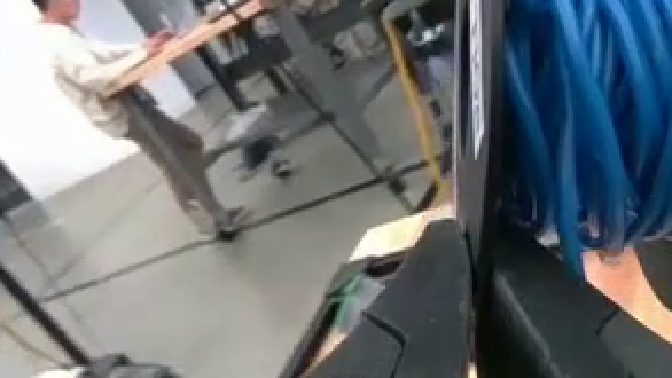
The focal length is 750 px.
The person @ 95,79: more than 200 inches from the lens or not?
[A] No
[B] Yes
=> [A] No
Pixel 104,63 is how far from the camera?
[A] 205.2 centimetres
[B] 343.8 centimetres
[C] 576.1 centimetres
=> [B] 343.8 centimetres
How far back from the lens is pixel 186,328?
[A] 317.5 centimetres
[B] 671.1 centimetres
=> [A] 317.5 centimetres
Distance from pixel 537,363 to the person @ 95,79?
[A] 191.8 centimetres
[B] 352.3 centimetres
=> [B] 352.3 centimetres
